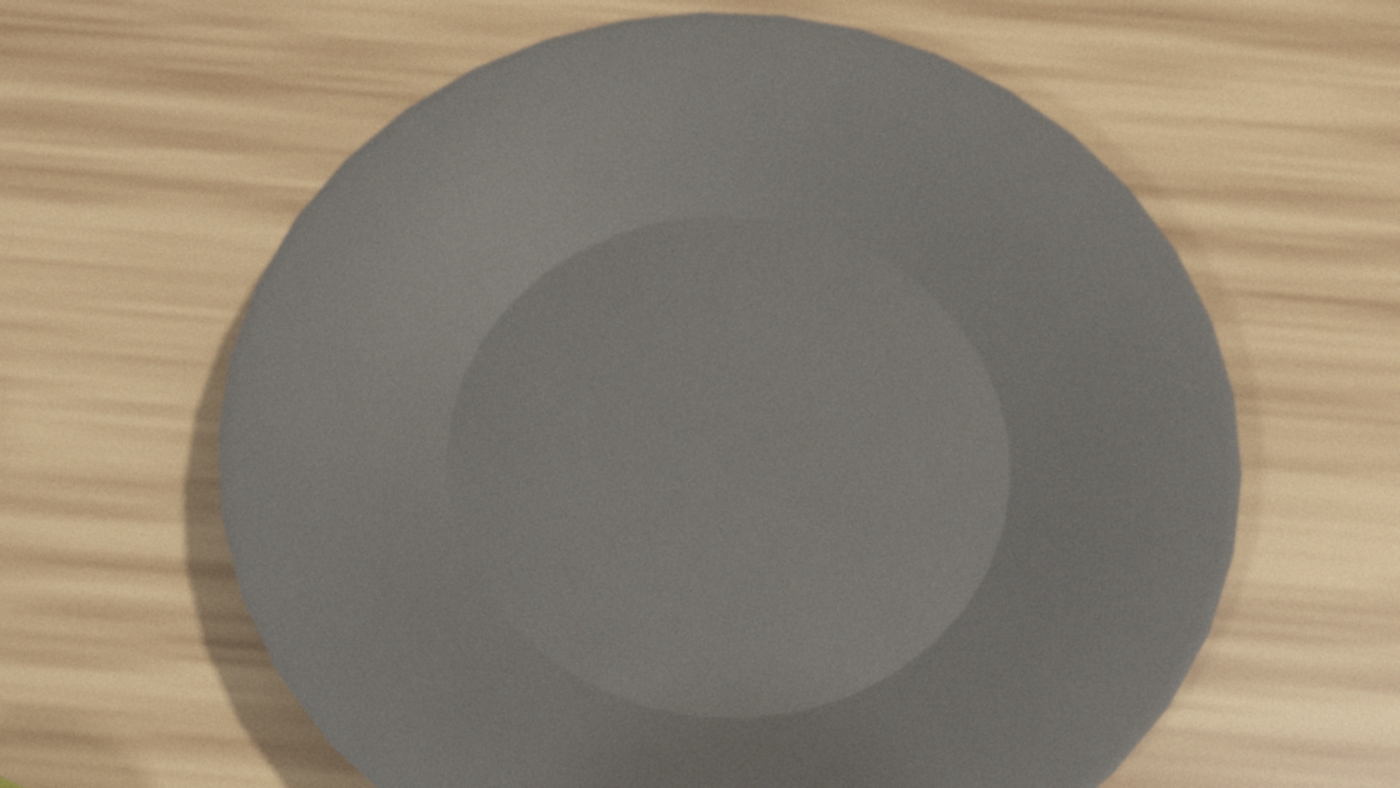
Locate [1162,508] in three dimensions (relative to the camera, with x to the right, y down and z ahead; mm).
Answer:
(93, 23, 442)

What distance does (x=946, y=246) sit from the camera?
1.576ft

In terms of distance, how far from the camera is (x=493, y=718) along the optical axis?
423 mm

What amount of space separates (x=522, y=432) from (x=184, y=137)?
0.110 m

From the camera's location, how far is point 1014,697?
426 mm

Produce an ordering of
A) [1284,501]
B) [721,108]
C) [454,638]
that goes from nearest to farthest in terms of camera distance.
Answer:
[454,638] < [1284,501] < [721,108]

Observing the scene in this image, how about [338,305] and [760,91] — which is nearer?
[338,305]

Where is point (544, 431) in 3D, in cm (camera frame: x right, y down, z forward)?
(-3.2, 0.8, 46.1)

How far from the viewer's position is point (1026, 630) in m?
0.436

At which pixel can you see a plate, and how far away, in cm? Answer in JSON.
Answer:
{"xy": [729, 429], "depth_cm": 46.2}

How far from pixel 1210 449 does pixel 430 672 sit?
0.531ft

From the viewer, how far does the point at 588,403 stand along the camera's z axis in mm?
464

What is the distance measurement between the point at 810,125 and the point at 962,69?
36 mm

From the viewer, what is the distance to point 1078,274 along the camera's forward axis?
47.1 cm

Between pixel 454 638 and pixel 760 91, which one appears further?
pixel 760 91

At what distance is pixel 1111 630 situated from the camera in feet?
1.412

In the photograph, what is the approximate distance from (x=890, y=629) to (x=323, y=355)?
0.129 metres

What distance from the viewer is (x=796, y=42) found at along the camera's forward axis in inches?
19.39
